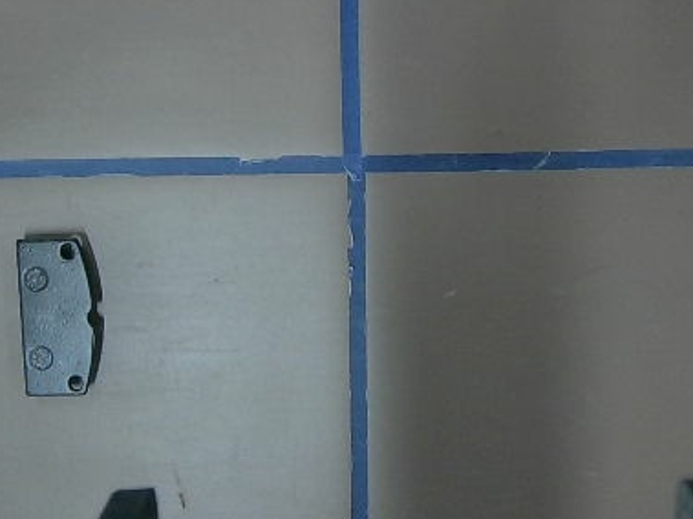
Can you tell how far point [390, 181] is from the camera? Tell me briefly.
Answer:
Point [390, 181] lies at roughly 46.6 cm from the camera.
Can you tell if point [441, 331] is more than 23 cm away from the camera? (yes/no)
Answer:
Yes
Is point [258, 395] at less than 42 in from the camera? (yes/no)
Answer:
Yes
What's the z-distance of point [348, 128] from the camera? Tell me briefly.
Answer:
Point [348, 128] lies at roughly 46.0 cm from the camera.
